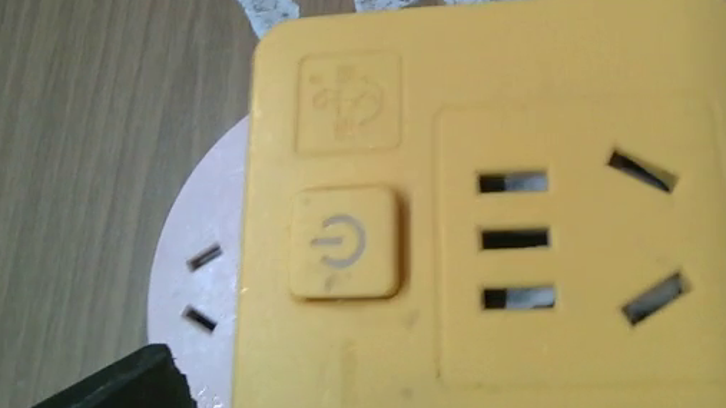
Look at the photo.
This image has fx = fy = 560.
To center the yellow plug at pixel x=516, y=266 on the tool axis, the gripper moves 0.007 metres to the right and 0.037 metres up.
